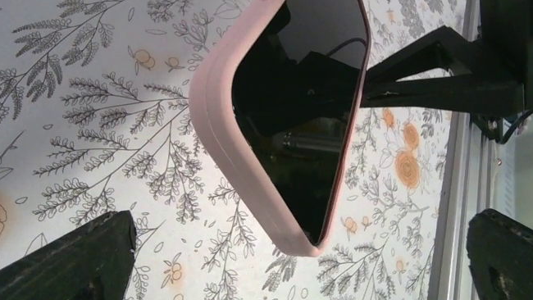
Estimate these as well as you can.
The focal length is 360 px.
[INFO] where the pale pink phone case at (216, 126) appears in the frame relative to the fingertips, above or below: above
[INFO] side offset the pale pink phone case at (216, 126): 0.8 in to the left
